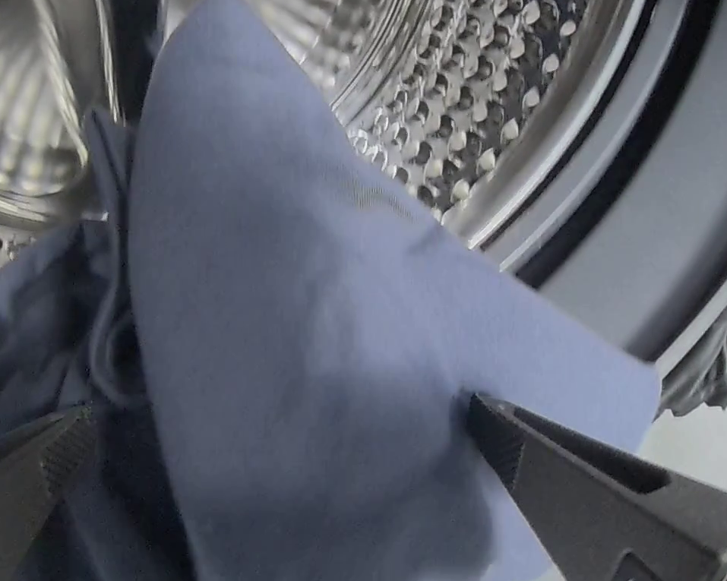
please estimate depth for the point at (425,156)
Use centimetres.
29.2 cm
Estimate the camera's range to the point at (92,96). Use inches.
7.9 in
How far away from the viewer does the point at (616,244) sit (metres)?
0.131 m
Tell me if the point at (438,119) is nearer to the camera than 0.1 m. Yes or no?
no
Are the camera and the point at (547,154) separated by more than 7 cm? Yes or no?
yes
